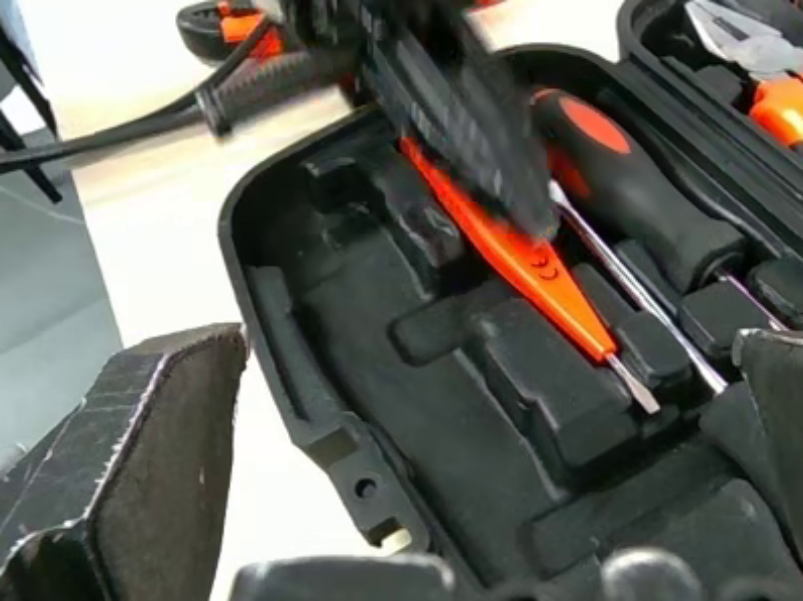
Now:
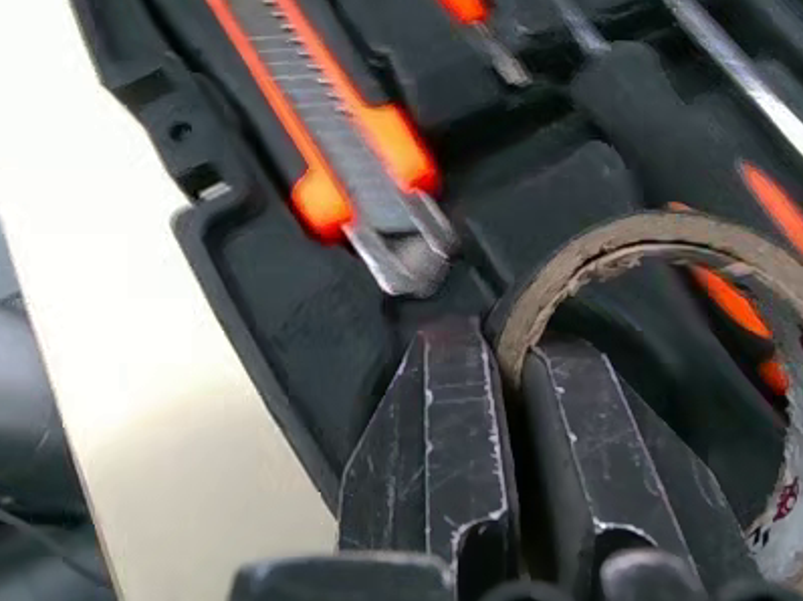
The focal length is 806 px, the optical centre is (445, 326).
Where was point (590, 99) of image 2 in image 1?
[722, 435]
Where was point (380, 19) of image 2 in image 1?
[524, 366]
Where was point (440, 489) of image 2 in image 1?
on the gripper
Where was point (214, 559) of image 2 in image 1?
out of view
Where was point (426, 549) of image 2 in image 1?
on the gripper
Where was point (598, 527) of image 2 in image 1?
on the gripper
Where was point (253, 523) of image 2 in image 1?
out of view
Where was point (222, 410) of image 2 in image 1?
out of view
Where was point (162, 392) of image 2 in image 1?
out of view
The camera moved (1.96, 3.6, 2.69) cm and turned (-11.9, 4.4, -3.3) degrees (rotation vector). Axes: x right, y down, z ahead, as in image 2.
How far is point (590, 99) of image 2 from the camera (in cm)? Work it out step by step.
In image 1: (722, 435)
Lens distortion: small
With the camera's turn undone = (722, 435) rotated by (11.9, -4.4, 3.3) degrees = (651, 280)
Shift in y = 280 - 99 = 181 px
Pixels from centre = 280 - 326 = -46 px
Depth = (focal length * move down - pixels from centre * move ahead) / shift = (806 * 3.6 - (-46) * 2.69) / 181 = (2901.6 - (-123.74)) / 181 = 3025.34 / 181 = 16.7 cm
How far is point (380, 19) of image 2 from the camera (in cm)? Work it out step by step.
In image 1: (524, 366)
Lens distortion: small
With the camera's turn undone = (524, 366) rotated by (11.9, -4.4, 3.3) degrees = (465, 200)
Shift in y = 200 - 19 = 181 px
Pixels from centre = 200 - 326 = -126 px
Depth = (focal length * move down - pixels from centre * move ahead) / shift = (806 * 3.6 - (-126) * 2.69) / 181 = (2901.6 - (-338.94)) / 181 = 3240.54 / 181 = 17.9 cm
